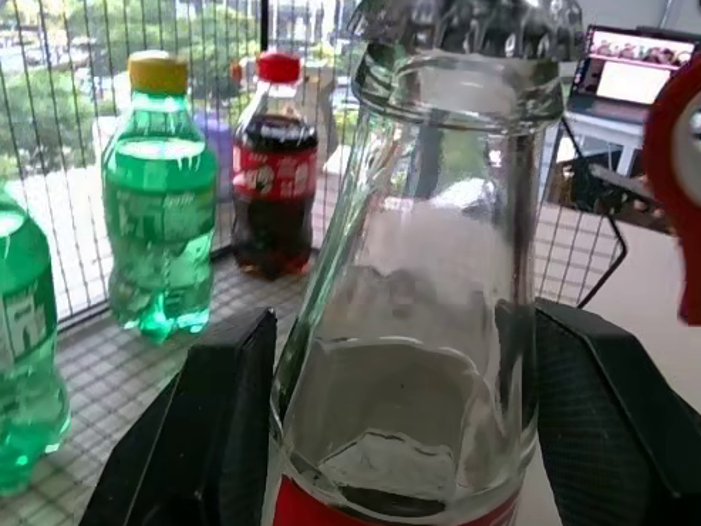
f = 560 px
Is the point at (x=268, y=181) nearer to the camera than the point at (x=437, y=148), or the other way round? the point at (x=437, y=148)
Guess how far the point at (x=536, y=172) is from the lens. about 8.7 cm
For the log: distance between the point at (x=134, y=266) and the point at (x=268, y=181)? about 11.1 cm
